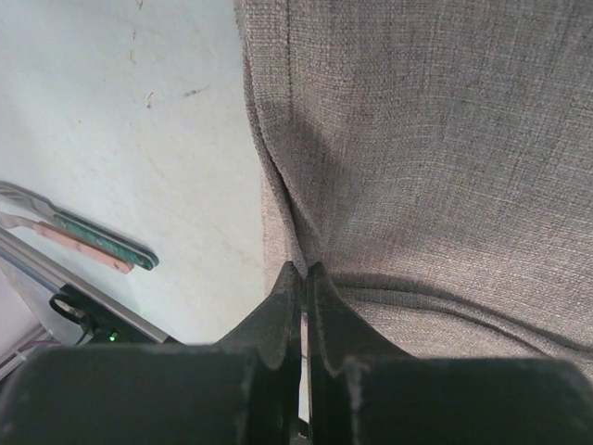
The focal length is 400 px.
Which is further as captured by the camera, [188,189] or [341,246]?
[188,189]

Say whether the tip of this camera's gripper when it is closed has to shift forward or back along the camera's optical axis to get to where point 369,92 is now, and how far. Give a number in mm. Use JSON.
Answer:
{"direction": "back", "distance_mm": 28}

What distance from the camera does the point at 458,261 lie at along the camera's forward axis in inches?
5.54

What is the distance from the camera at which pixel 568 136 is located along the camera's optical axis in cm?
10.1

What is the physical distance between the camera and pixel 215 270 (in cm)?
25.3

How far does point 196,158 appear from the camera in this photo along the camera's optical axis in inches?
7.74

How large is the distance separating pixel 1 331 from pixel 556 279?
0.804 meters

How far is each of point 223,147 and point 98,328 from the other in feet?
1.125

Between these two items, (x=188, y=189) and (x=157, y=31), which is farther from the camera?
(x=188, y=189)

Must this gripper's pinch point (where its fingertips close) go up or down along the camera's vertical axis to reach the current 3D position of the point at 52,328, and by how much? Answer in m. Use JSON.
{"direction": "down", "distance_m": 0.160}

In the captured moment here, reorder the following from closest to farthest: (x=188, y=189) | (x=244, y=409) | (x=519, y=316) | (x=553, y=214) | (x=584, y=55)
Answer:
(x=244, y=409) → (x=584, y=55) → (x=553, y=214) → (x=519, y=316) → (x=188, y=189)

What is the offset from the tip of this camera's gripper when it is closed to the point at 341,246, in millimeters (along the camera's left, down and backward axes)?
(-15, -7, -11)

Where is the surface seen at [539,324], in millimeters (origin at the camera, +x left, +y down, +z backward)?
(-88, 37, -140)

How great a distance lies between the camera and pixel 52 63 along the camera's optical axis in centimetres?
21.7

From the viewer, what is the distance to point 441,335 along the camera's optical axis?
0.162 m

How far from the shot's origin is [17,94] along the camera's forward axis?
26.0 cm

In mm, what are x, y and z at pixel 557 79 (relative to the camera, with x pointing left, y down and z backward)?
(-64, -35, -96)

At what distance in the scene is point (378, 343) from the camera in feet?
0.254

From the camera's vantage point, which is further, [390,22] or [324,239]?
[324,239]

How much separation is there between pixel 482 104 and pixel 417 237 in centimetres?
5.2

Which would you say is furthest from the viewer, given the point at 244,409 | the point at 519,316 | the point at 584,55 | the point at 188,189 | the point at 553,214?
the point at 188,189

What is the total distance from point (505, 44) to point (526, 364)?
0.303 ft

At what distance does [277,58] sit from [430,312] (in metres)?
0.111

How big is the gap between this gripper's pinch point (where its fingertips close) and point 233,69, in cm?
7.9

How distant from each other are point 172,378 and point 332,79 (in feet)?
0.364

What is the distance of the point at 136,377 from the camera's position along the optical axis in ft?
0.106

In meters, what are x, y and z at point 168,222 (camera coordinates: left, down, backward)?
(0.079, 0.000, -0.249)
